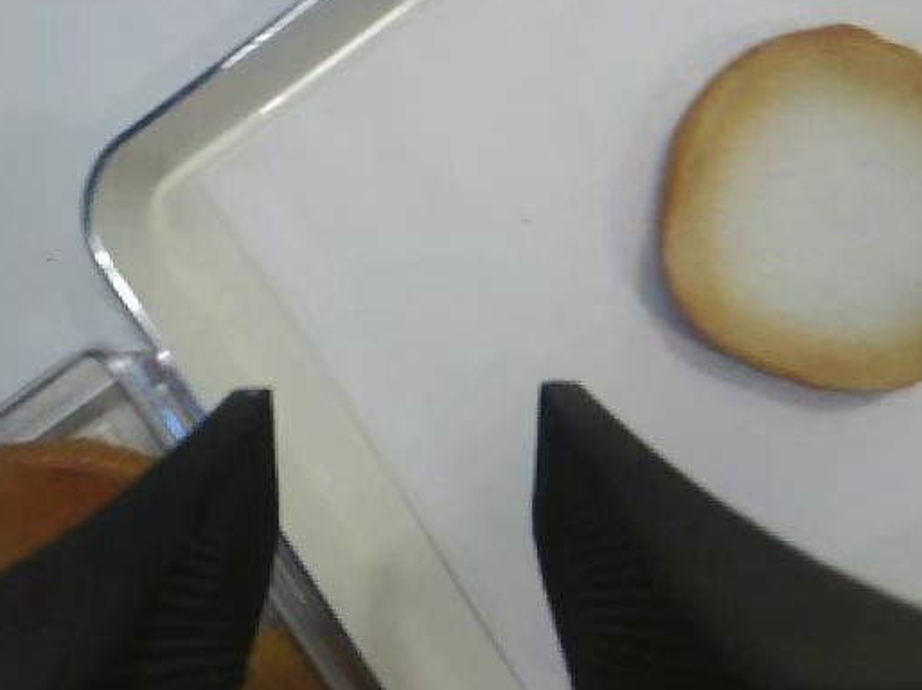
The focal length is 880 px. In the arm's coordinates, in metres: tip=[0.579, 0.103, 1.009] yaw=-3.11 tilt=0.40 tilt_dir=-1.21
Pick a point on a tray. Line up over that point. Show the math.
Tray: at (123, 399)
Going straight down, the gripper lands at: (459, 371)
Offset right in the picture ≈ -0.095 m
Offset up in the picture ≈ -0.006 m
Picture right, in the arm's axes = (cos(yaw), sin(yaw)) = (cos(-3.11), sin(-3.11)) = (-1.000, -0.032)
Picture up, in the arm's axes = (-sin(yaw), cos(yaw)) = (0.032, -1.000)
Move = offset right * picture right + offset up * picture up = -0.095 * (-1.000, -0.032) + (-0.006) * (0.032, -1.000) = (0.095, 0.009) m
Goal = tip + move = (0.579, 0.103) + (0.095, 0.009) = (0.674, 0.112) m
Length of the move = sqrt(0.095^2 + 0.009^2) = 0.095 m
Already lined up (within 0.02 m)? 0.095 >= 0.02, so no
